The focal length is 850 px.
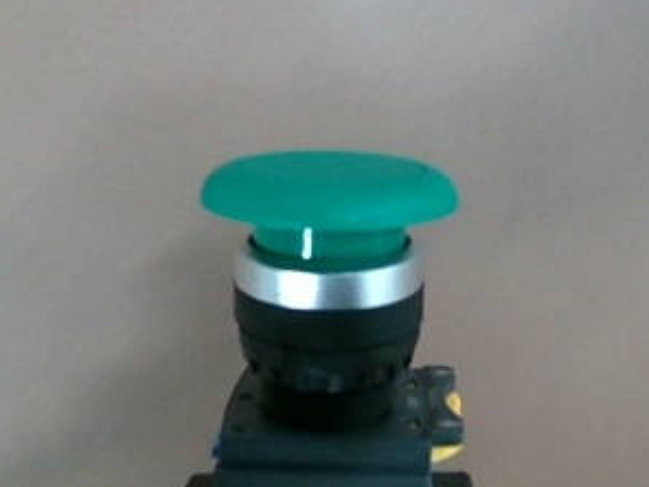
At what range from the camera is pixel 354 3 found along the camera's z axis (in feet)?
0.798

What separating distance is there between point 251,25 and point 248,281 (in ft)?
0.433

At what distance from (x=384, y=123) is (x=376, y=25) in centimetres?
2.9

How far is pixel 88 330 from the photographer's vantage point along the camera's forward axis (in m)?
0.272

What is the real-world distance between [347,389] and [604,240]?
15.1 cm

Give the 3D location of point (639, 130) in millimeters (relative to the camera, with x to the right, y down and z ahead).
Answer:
(95, -34, 248)

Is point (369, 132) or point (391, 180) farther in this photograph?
point (369, 132)

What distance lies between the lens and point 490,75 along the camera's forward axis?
9.71 inches

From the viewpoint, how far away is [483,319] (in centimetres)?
26.5

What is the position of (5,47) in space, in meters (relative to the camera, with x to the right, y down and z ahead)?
(-0.093, -0.057, 0.251)

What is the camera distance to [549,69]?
24.5 centimetres

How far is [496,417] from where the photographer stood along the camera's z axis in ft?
0.898

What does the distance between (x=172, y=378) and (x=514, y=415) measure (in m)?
0.110

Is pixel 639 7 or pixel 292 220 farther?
pixel 639 7

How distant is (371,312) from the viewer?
130mm

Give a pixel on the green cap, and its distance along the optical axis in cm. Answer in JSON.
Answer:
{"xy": [329, 198], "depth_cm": 13.0}

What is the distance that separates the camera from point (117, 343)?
273 millimetres

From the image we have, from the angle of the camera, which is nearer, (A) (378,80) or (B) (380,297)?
(B) (380,297)
